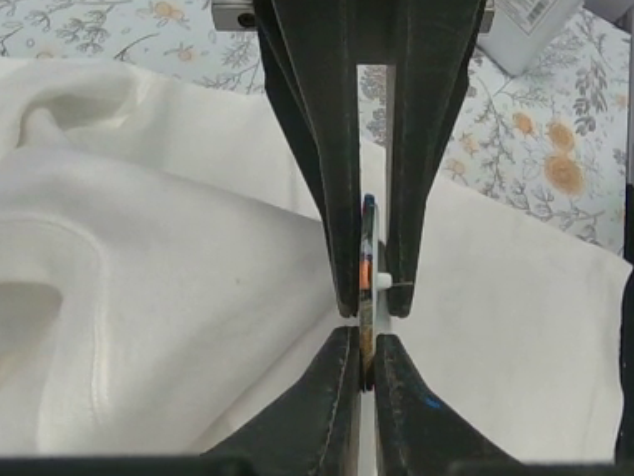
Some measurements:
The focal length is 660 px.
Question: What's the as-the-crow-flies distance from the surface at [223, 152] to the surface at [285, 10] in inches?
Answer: Between the surface at [223, 152] and the surface at [285, 10], the distance is 12.2in.

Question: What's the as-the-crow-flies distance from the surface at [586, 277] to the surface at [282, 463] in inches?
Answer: Between the surface at [586, 277] and the surface at [282, 463], the distance is 18.2in.

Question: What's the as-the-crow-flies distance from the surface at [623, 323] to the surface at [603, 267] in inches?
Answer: Between the surface at [623, 323] and the surface at [603, 267], the distance is 1.8in.

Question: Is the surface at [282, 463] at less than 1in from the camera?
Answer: No

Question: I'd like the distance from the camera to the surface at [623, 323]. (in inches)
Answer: From the viewpoint of this photo, the surface at [623, 323] is 19.0in away.

